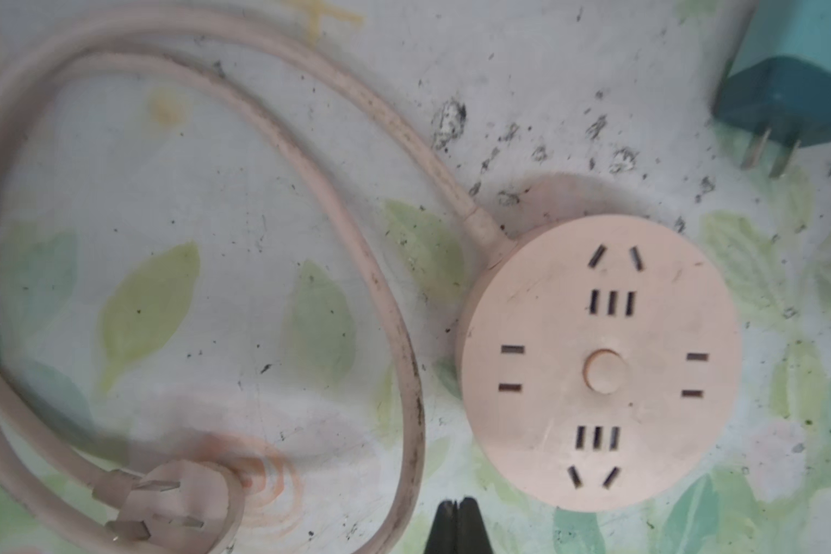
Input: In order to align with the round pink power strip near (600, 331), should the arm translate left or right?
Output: Right
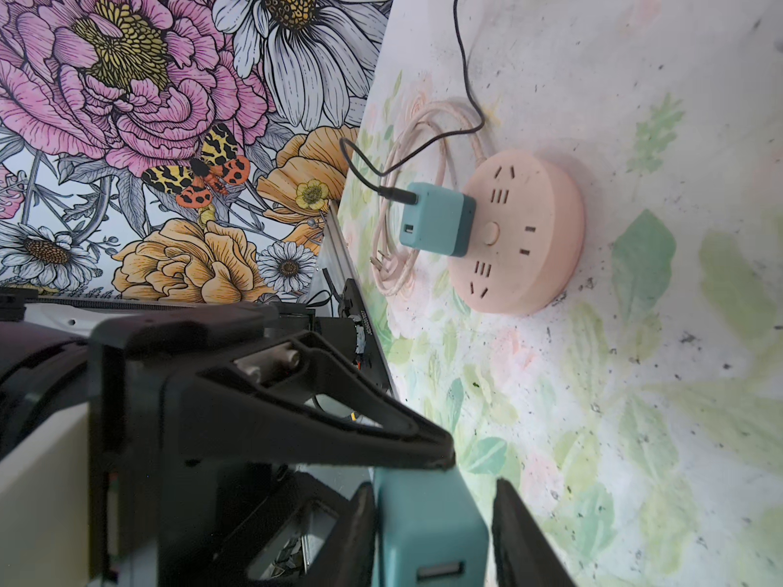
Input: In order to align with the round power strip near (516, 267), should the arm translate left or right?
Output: Right
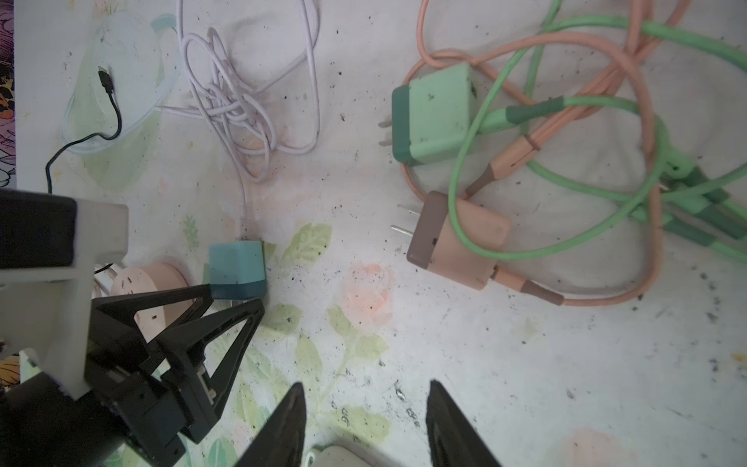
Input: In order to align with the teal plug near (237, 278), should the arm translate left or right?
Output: Left
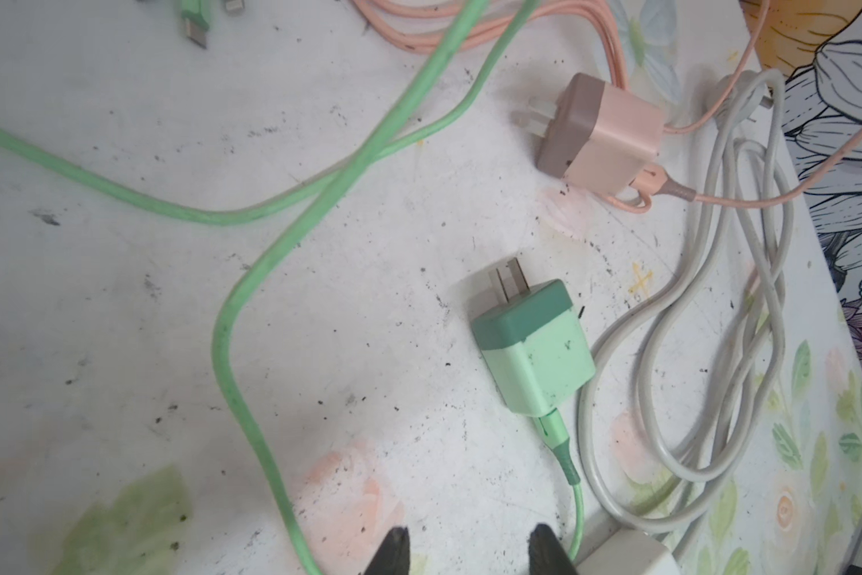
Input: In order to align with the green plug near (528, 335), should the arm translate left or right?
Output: Right
